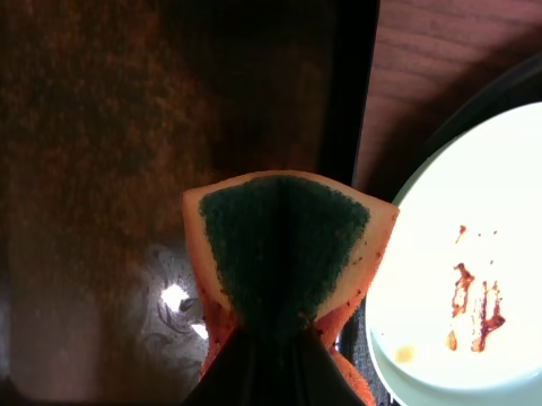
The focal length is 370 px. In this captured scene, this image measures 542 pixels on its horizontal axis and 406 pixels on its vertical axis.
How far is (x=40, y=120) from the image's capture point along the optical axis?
0.591ft

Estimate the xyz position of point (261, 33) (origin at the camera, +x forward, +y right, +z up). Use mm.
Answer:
(183, -5, 85)

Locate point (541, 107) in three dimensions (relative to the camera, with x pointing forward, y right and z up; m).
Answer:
(0.195, 0.146, 0.051)

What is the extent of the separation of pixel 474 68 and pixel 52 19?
218 mm

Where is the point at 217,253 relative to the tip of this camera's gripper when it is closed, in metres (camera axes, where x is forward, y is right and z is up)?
(-0.011, -0.012, 0.022)

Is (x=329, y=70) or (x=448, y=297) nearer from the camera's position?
(x=329, y=70)

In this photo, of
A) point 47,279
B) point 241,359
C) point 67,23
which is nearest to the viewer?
point 241,359

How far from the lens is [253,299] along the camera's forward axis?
80mm

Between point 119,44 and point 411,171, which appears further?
point 411,171

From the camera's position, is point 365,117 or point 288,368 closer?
point 288,368

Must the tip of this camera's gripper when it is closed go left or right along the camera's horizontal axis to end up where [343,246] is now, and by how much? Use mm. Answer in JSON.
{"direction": "right", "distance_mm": 18}

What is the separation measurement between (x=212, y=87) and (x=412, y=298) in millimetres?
161

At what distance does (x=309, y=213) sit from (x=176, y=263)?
132 mm

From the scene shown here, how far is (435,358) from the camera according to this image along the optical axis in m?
0.22

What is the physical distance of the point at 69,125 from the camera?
18.2 centimetres

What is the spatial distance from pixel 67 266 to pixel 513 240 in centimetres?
25.1

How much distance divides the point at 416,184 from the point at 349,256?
0.392ft

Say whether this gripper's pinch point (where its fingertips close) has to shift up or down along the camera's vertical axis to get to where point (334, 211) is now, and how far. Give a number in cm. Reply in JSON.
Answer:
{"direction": "up", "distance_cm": 3.2}

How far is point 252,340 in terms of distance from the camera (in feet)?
0.25

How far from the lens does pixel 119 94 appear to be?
0.18 metres

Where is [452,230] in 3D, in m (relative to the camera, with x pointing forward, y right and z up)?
(0.206, 0.102, -0.016)

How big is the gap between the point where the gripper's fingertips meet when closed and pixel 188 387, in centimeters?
14.7

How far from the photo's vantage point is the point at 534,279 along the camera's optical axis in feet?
0.72

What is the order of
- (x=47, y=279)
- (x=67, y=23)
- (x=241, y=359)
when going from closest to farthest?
1. (x=241, y=359)
2. (x=67, y=23)
3. (x=47, y=279)

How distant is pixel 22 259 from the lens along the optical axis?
191 millimetres

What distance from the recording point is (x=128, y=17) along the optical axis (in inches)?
6.93

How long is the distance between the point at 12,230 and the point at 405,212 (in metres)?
0.21
